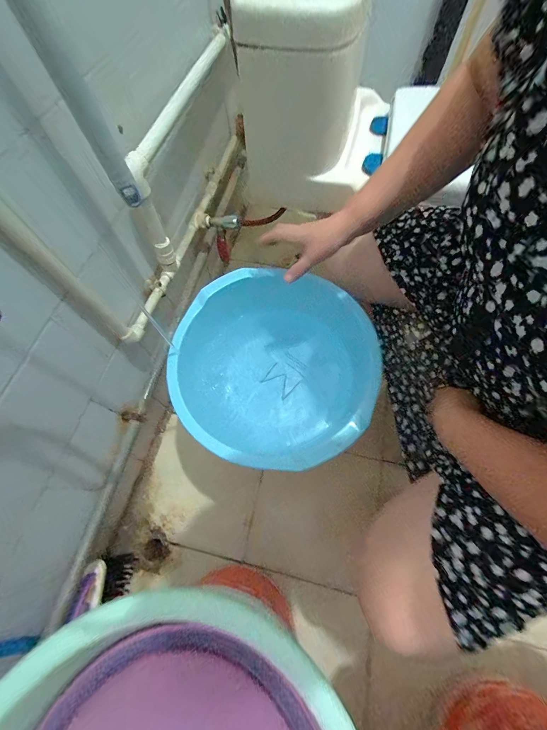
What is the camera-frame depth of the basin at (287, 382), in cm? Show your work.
Edges: (166, 368), (382, 368)
Real size parallel to the image plane: about 40.8 cm
Size in pixels = 382 - 166 = 216 px
Focal length: about 280 px
Depth = focal length * real size / size in pixels = 280 * 40.8 / 216 = 52.9 cm
